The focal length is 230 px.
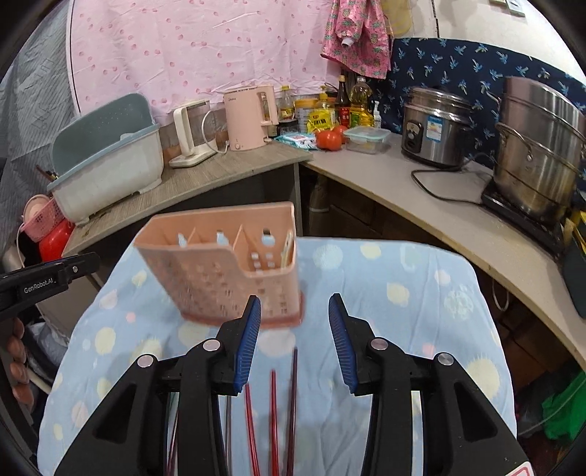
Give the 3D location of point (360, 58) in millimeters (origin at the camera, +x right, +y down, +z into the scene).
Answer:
(313, -904, 775)

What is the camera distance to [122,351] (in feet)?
0.81

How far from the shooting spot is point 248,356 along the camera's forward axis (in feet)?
0.28

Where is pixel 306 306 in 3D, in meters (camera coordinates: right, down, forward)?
(0.016, 0.082, 0.305)

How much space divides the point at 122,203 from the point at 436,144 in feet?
3.21

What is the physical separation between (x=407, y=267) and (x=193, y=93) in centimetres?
90.3

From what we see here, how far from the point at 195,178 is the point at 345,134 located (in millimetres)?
512

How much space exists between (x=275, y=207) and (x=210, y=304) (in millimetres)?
145

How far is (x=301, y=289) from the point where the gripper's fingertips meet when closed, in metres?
0.20

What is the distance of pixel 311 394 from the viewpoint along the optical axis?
21.2cm

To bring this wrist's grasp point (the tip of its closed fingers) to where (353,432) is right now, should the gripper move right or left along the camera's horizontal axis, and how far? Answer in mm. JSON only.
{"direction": "right", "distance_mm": 59}

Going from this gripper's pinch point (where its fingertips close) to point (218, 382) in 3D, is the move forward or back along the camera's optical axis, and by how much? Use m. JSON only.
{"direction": "back", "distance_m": 0.066}

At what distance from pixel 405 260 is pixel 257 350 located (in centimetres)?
25.9

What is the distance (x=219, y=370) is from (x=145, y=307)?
1.115 feet

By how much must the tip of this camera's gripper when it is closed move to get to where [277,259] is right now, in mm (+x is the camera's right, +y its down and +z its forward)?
(-23, -20, 153)

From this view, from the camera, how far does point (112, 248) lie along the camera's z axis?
51.9 centimetres

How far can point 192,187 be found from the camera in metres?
0.54

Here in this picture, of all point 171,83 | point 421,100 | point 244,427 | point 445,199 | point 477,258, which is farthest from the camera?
point 171,83

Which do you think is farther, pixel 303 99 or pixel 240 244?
pixel 303 99

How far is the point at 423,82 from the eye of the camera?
671 millimetres

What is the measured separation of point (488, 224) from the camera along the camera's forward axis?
37.5cm

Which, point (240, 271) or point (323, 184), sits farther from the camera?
point (323, 184)

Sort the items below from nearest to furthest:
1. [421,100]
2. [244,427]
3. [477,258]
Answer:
[244,427] → [477,258] → [421,100]

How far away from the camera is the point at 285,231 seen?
25.6 centimetres

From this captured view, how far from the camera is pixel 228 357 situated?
0.07m

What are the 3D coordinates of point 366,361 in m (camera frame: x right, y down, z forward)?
(0.025, 0.041, 0.071)

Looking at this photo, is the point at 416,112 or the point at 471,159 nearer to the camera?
the point at 416,112
